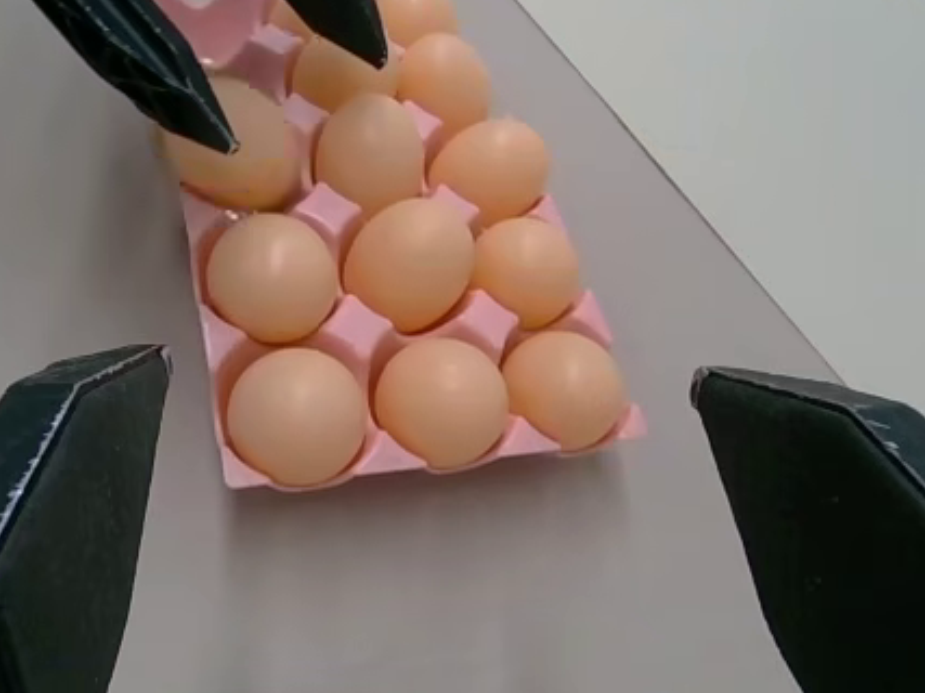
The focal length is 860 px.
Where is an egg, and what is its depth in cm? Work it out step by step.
Position in the image: (297, 408)
Edge pixels: (234, 385), (360, 448)
Size in pixels = sqrt((360 - 234)**2 + (448 - 385)**2) = 141 px
Real size ~ 3.9 cm
Distance from the camera = focal length * real size / size in pixels = 860 * 3.9 / 141 = 23.8 cm
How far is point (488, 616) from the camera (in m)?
0.24
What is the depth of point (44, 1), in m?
0.23
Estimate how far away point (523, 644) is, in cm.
24.0
